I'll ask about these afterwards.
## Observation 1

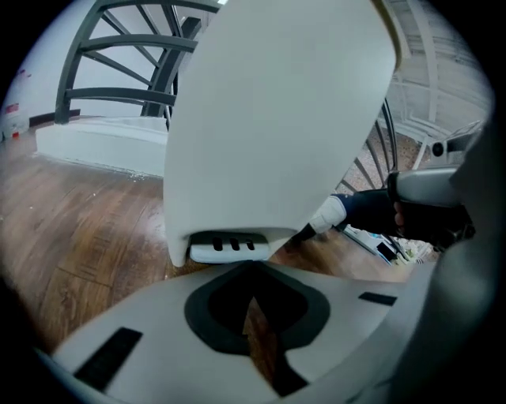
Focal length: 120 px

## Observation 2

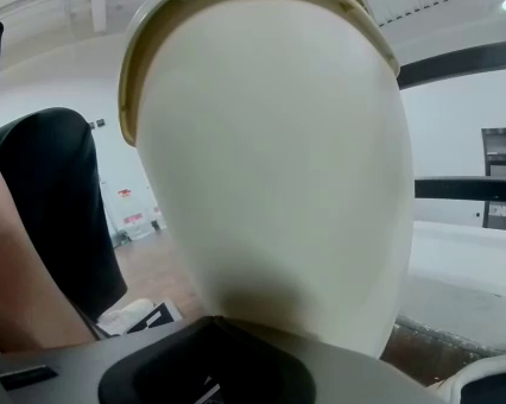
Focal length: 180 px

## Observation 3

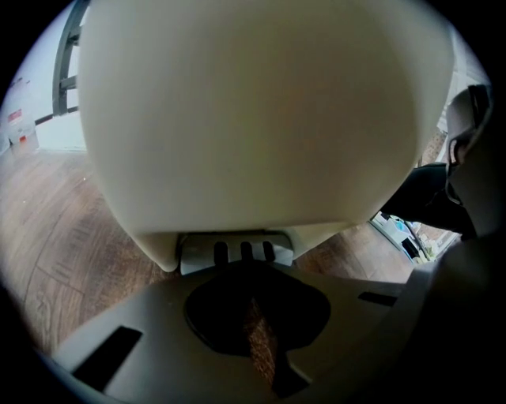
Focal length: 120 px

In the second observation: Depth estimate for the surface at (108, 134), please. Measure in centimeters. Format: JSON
{"answer_cm": 173.2}
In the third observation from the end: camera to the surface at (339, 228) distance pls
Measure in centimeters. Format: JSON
{"answer_cm": 56.4}
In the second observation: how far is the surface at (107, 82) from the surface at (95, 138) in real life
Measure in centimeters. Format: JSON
{"answer_cm": 81.6}
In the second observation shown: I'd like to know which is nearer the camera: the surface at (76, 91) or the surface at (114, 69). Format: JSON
{"answer": "surface at (76, 91)"}
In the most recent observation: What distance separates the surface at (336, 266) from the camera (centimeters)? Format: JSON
{"answer_cm": 19.9}
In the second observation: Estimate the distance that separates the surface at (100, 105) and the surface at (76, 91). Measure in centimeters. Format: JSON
{"answer_cm": 40.9}
